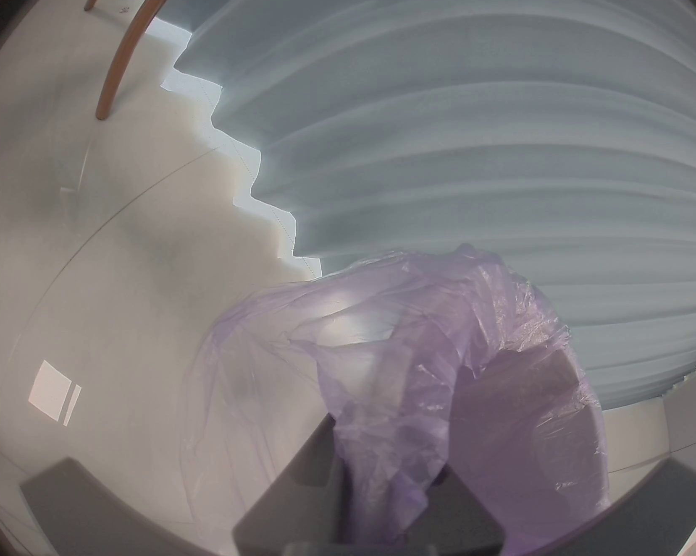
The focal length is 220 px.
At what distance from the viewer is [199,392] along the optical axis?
0.365m

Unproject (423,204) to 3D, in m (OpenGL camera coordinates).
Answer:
(0.177, 0.175, -0.486)

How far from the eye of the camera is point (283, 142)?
1.534ft

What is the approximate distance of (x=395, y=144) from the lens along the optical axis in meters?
0.339

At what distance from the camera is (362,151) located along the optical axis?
364 millimetres

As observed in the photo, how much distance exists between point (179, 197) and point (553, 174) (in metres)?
0.767

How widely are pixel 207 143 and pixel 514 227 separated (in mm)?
713

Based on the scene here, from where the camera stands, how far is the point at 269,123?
0.414 meters

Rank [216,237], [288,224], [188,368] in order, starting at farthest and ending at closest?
[288,224] > [216,237] > [188,368]

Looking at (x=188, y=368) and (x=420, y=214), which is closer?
(x=188, y=368)

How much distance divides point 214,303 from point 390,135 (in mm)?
487

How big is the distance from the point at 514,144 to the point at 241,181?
1.954 ft

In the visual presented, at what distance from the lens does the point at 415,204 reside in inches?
19.43

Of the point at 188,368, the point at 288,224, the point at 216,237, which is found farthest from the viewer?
the point at 288,224

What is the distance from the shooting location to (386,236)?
51.4 centimetres

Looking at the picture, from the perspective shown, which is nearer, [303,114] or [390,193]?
[303,114]

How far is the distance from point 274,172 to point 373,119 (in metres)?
0.242

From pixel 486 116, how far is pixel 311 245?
50.3 cm

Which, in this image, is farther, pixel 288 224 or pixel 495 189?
pixel 288 224

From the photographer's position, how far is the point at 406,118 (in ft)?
1.143

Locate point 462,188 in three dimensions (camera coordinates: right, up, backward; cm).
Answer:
(25.7, 20.8, -43.7)

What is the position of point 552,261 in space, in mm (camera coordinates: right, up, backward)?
(495, 48, -398)

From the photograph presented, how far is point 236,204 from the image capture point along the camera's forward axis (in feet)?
1.640
